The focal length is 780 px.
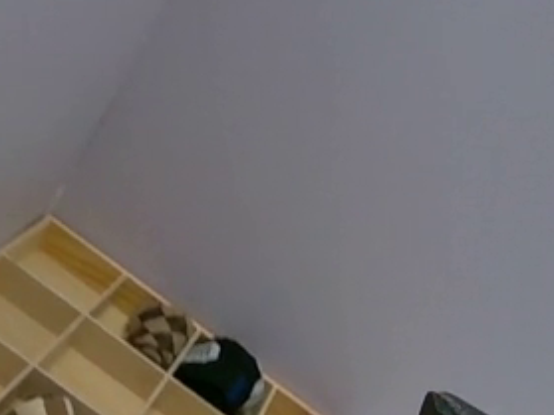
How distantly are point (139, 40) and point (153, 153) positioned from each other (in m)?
0.124

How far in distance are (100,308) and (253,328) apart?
17.9 centimetres

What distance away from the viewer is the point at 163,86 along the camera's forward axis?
2.741 ft

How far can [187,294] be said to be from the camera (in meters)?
0.910

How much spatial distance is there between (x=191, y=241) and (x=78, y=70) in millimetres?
259

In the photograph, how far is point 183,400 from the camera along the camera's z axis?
0.797 m

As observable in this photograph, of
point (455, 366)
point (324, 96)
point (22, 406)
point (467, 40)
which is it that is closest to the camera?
point (22, 406)

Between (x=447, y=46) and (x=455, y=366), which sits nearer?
(x=447, y=46)

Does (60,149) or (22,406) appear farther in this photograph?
(60,149)

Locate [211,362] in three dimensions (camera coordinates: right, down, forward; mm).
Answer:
(-72, 169, 835)

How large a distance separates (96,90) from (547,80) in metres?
0.423

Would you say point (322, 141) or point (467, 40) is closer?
point (467, 40)

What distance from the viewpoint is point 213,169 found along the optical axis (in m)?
0.851

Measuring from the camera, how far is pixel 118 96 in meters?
0.852

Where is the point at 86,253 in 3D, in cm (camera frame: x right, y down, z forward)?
(-22.4, 5.4, 90.2)

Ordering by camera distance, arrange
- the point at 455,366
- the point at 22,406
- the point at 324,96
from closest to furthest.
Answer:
the point at 22,406 < the point at 324,96 < the point at 455,366

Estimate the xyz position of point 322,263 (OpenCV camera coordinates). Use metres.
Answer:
(0.049, 0.062, 0.852)

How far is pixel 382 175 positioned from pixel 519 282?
0.581 feet

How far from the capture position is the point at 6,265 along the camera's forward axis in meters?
0.796

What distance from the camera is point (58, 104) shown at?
0.704 metres

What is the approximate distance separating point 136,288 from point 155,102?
216 millimetres

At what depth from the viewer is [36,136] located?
701 millimetres

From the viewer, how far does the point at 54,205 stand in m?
0.906
